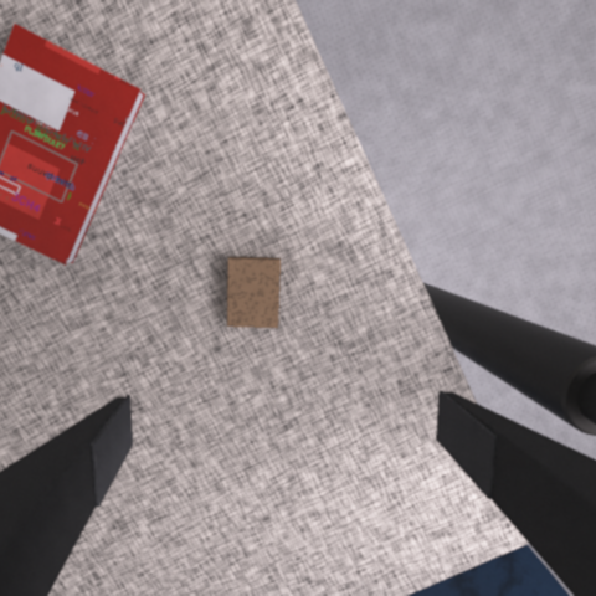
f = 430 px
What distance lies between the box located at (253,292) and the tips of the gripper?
Approximately 292 millimetres.
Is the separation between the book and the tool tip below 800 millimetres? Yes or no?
Yes.
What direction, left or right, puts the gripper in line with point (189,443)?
Left.
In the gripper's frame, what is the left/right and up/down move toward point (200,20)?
Left: 57 millimetres; up: 249 millimetres.
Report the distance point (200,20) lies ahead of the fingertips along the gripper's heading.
Approximately 314 millimetres.
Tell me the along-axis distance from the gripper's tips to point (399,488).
Approximately 316 millimetres.
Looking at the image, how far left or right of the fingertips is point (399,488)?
Right: 155 millimetres.
